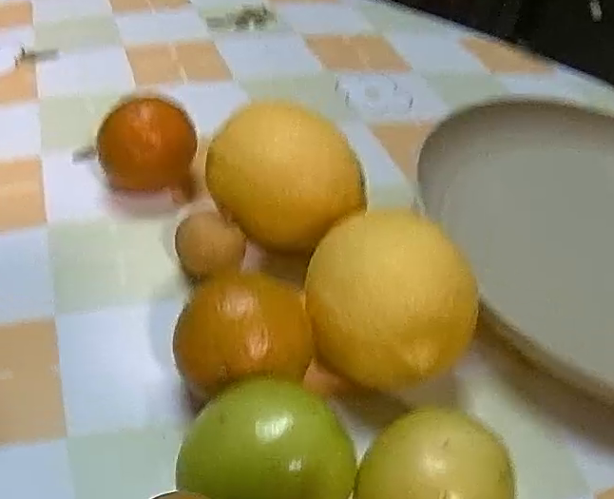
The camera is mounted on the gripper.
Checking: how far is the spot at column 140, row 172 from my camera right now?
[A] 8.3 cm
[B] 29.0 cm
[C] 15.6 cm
B
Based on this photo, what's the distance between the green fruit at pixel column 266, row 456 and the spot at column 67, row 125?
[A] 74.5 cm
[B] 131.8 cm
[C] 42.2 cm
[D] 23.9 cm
D
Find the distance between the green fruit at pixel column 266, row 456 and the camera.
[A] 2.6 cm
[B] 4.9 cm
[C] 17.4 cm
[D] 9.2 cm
C
